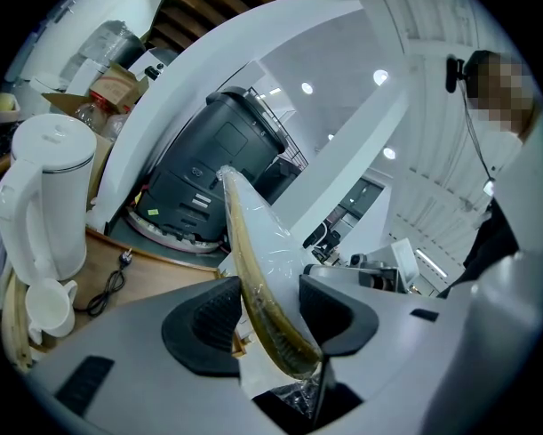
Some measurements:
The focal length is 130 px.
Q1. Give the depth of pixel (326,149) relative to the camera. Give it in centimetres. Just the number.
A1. 78.7

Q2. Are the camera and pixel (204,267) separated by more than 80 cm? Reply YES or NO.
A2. NO.

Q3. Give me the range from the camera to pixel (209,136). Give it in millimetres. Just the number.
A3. 580

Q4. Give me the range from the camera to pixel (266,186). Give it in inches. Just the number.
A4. 46.8

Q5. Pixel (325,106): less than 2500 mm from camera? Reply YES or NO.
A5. NO.

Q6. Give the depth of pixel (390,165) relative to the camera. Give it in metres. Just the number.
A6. 3.996

